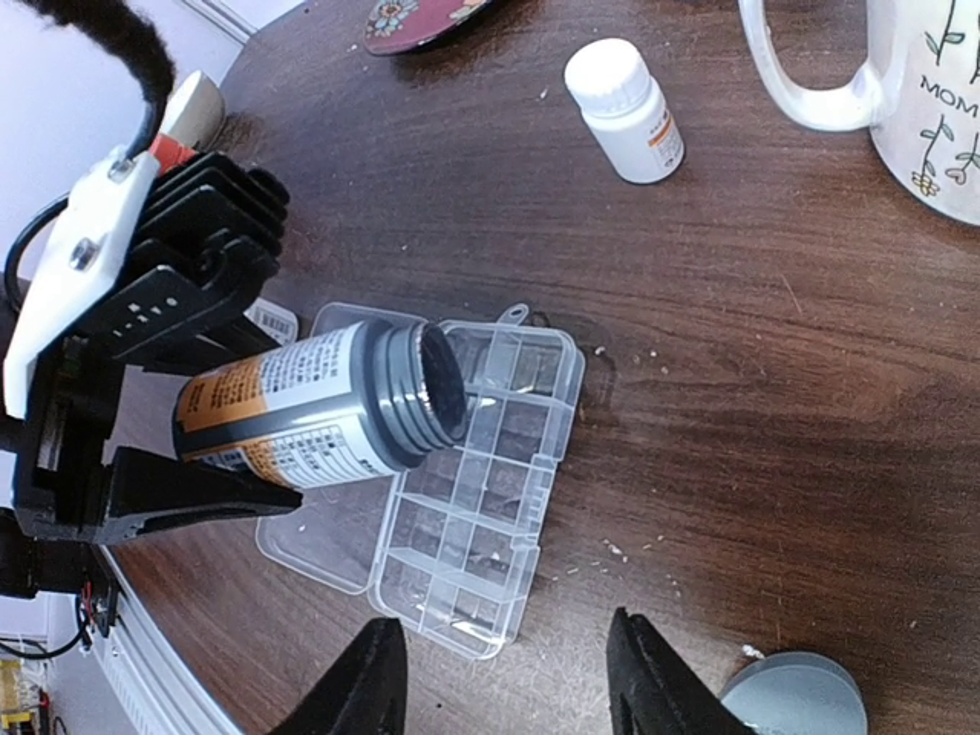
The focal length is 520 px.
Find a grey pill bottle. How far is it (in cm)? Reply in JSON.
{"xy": [348, 405], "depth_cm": 14.7}
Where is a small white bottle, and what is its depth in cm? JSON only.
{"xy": [610, 83], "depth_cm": 16.0}
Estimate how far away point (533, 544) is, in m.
0.18
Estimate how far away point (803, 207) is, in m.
0.17
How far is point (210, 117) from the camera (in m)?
0.49
